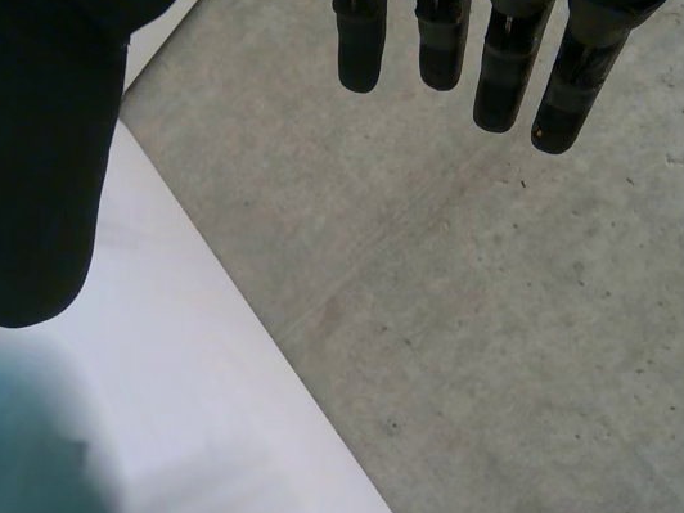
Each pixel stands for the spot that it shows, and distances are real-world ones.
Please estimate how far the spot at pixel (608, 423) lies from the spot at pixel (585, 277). about 7.0 inches
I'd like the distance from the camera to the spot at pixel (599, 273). about 24.4 inches
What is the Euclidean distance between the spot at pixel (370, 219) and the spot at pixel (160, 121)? about 18.4 inches
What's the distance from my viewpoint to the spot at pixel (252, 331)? about 30.2 inches
